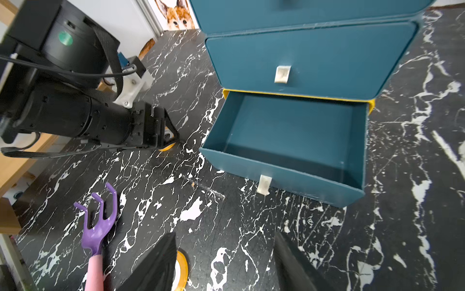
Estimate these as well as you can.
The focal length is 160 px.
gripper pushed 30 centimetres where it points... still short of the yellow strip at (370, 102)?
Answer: No
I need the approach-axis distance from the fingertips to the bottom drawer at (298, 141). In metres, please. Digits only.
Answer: 0.170
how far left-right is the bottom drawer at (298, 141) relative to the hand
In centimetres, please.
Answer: right by 11.1
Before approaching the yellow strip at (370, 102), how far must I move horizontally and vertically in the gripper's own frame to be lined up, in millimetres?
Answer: right by 153, up by 51
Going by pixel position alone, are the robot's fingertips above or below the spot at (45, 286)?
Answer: Above
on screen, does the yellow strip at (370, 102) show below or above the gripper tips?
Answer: Above
